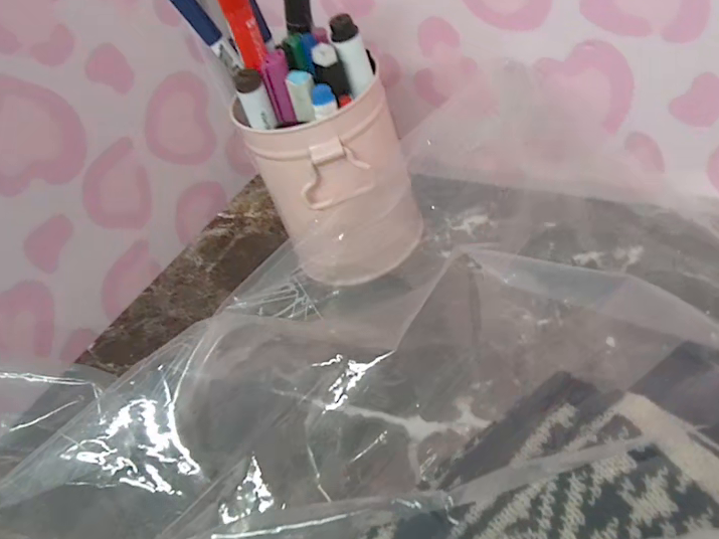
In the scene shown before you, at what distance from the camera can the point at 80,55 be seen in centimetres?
51.4

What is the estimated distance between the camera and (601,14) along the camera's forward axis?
1.333ft

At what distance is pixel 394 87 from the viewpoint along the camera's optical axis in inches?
21.30

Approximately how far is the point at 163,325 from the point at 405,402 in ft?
0.65

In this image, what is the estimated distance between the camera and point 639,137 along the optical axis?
44.1 cm

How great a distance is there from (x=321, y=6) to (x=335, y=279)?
0.21 meters

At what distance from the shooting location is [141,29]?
0.54 meters

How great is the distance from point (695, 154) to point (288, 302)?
0.947ft

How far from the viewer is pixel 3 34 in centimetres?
47.5

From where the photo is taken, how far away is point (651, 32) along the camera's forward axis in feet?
1.29

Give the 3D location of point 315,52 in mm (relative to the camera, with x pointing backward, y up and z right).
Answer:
(-386, 113, -21)

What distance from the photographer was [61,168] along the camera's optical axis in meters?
0.52

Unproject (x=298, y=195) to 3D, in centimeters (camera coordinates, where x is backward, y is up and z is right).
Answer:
(-41.6, 4.1, -3.2)

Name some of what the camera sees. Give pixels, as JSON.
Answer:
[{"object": "black-and-cream knitted cloth", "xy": [476, 538]}]
